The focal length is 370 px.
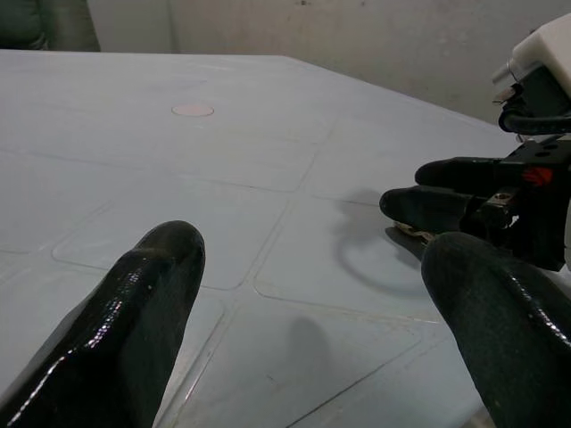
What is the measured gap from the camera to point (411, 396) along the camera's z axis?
5.59 inches

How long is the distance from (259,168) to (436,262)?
0.223 metres

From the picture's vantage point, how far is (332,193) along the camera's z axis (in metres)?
0.278

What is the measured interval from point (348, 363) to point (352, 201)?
14.0 centimetres

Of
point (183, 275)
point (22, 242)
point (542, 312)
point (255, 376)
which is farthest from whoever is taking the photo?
point (22, 242)

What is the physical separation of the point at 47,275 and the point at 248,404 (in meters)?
0.117

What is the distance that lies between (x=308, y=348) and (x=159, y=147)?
23.1 centimetres

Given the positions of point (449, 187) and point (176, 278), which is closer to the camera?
point (176, 278)

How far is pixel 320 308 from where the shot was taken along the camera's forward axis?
0.176 metres

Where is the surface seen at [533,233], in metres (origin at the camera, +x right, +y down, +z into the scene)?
(0.118, 0.010, 0.175)

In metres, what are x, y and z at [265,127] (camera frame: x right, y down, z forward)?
(-0.027, -0.091, 0.392)

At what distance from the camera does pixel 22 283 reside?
16.7cm

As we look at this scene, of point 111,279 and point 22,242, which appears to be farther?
point 22,242

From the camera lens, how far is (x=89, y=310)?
0.199ft

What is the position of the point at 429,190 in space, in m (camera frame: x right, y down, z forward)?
(0.082, -0.013, 0.212)

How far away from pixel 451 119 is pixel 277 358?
1.559 ft

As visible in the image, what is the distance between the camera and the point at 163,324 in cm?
7.3

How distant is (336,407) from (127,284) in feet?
0.336

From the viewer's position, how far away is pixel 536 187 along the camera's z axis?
168 mm

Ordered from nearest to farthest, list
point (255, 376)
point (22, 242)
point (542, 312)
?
point (542, 312) < point (255, 376) < point (22, 242)

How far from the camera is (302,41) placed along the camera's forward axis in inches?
37.20

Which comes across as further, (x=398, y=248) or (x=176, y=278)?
(x=398, y=248)

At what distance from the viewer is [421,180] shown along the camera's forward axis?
25.1 centimetres
